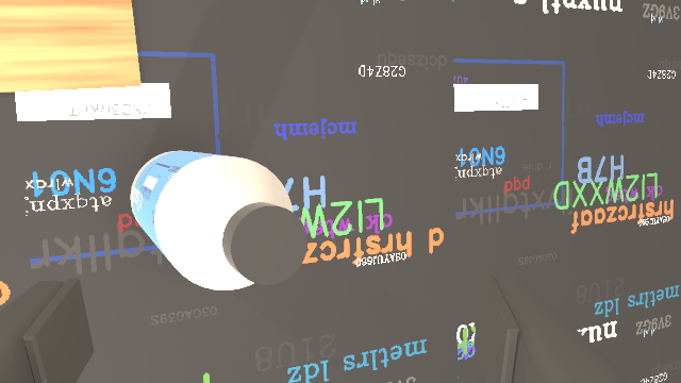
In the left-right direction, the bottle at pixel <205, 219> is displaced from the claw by 4.2 centimeters left.
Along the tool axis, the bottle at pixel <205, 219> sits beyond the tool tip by 12.2 centimeters.
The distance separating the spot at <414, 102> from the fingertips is 37.4 centimeters.
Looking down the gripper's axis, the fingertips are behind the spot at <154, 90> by 28.6 centimeters.
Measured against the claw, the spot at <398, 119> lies right.
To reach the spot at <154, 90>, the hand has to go left.
